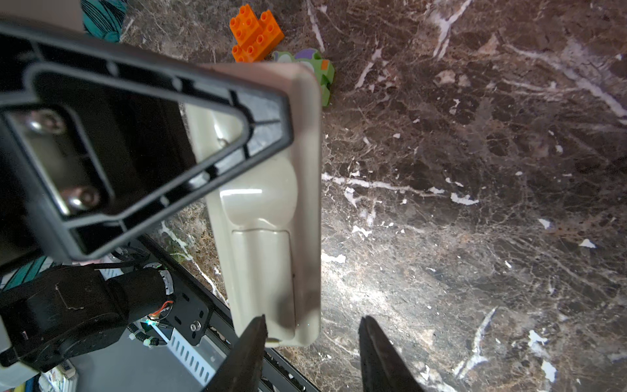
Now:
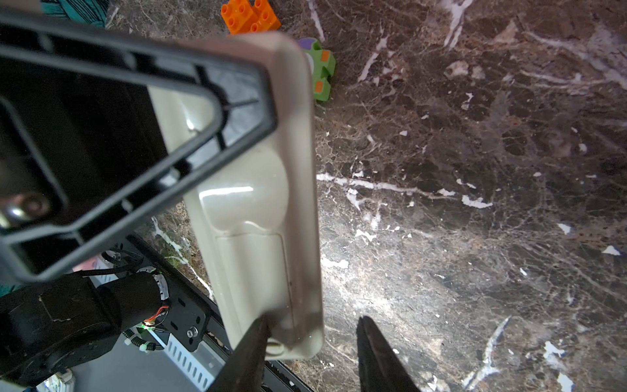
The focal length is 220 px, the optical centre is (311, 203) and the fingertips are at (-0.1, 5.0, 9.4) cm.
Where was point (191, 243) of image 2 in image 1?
[196, 240]
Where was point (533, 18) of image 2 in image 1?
[512, 32]
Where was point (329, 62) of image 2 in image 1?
[328, 71]
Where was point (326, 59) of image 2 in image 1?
[325, 67]
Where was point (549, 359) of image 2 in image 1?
[533, 347]
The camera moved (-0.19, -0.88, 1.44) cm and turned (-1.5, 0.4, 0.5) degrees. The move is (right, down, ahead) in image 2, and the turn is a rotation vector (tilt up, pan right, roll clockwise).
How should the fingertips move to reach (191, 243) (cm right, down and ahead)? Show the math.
Same point in image 1: (196, 240)
Lens distortion: small
With the camera's turn undone = (196, 240) rotated by (1.5, -0.4, -0.5) degrees = (195, 235)
Shift in y = 235 - 243 = -8 px, too small to triangulate
Estimated depth: about 30.5 cm
Right of the camera: about -16.6 cm
Down from the camera: about 5.2 cm
Offset = (right, down, depth) - fingertips = (-16.6, 5.2, 30.5) - (-0.1, 5.0, 9.4) = (-16.5, 0.2, 21.1) cm
Between the fingers? no
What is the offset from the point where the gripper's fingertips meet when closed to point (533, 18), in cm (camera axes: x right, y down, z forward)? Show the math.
Same point in image 1: (512, 32)
Lens distortion: small
With the camera's turn undone = (512, 32) rotated by (1.5, -0.4, -0.5) degrees = (512, 22)
Shift in x = 512 - 533 = -21 px
Pixels from centre = 512 - 311 = 201 px
Depth = (focal length * move right - pixels from centre * move ahead) / shift = (220 * (-0.19) - 201 * 1.44) / (-21) = (-41.8 - 289.44) / (-21) = -331.24 / (-21) = 15.8 cm
Right of the camera: about 16.0 cm
Down from the camera: about -12.5 cm
Offset = (right, down, depth) - fingertips = (16.0, -12.5, 15.8) - (-0.1, 5.0, 9.4) = (16.1, -17.5, 6.4) cm
Between the fingers? no
